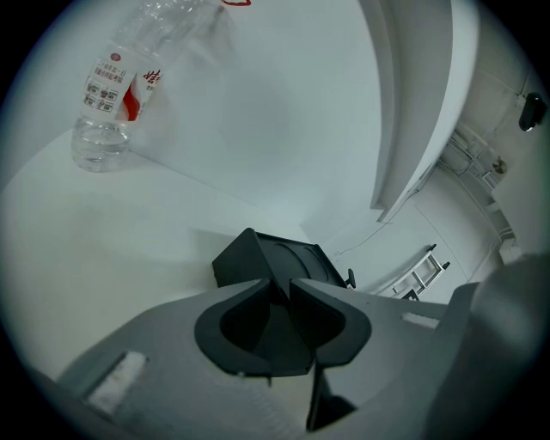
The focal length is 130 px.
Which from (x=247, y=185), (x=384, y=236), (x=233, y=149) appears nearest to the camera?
(x=233, y=149)

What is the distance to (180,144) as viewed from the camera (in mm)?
174

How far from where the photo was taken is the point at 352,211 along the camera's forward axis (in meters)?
0.989

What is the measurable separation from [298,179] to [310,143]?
0.114 meters

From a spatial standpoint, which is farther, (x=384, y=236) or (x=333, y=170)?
(x=384, y=236)

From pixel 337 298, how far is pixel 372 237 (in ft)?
6.769

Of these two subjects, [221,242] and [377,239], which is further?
[377,239]

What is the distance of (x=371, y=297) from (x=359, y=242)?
200.0cm

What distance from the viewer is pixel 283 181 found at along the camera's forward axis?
364 mm

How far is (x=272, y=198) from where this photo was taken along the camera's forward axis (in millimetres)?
401

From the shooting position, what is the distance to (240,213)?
11.56 inches

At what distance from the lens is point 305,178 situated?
0.396 meters

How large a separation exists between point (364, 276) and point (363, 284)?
12.1 centimetres

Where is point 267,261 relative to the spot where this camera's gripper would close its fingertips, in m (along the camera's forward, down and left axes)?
(0.003, -0.014, 0.015)

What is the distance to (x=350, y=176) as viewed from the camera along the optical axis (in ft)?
1.720

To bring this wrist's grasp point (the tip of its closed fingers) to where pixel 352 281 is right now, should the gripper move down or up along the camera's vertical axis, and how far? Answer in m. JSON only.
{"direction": "down", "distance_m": 0.541}

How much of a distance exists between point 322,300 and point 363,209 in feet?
4.316

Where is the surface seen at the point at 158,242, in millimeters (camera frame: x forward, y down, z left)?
(114, 28, 130)

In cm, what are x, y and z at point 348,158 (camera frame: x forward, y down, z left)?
(41.5, -21.6, -26.5)

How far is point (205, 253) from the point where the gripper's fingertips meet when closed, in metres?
0.115

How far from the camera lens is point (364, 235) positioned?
64.99 inches

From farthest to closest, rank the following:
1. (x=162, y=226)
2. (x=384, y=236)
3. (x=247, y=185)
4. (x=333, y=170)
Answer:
1. (x=384, y=236)
2. (x=333, y=170)
3. (x=247, y=185)
4. (x=162, y=226)

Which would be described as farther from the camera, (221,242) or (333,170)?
(333,170)

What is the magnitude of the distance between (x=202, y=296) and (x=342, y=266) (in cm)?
205.7

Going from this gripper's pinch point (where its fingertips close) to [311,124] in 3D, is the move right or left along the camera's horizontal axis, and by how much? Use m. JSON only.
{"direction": "right", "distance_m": 0.074}

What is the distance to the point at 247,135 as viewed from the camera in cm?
22.0

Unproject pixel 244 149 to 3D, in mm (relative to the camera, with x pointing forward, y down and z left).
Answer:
(241, -137, 63)
